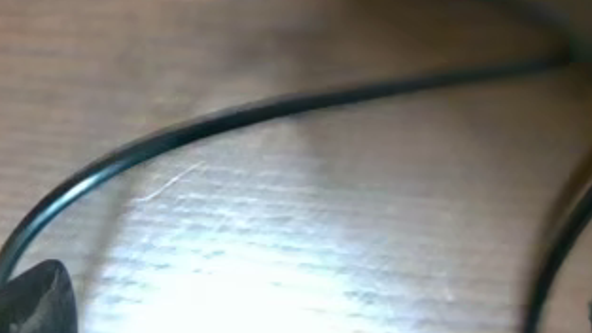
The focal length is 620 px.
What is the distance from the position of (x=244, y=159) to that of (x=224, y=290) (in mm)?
36

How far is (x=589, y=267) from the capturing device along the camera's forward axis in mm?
158

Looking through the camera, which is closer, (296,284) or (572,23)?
(572,23)

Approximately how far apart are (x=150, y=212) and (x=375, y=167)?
63mm

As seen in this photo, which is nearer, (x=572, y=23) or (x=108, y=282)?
(x=572, y=23)

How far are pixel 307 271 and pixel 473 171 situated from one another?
52 mm

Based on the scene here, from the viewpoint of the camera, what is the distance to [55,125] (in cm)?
17.5

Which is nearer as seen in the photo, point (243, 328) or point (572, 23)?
point (572, 23)

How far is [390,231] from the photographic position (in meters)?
0.164

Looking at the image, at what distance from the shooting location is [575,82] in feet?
0.498

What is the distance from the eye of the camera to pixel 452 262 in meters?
0.163

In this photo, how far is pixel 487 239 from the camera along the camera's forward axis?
161mm

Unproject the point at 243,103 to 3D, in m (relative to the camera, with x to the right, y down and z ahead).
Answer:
(-0.014, -0.017, 0.166)

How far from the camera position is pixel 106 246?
0.177 meters

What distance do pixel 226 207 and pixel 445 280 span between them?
0.202 ft

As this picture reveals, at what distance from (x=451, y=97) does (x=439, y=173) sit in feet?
0.065

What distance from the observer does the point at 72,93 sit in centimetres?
17.3

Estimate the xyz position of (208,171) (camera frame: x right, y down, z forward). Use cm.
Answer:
(-2.3, 0.1, 17.0)

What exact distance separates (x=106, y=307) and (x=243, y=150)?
6.0 centimetres

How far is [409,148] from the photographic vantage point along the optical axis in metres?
0.161

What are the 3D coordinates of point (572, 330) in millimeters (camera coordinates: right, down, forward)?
(72, 42, 161)
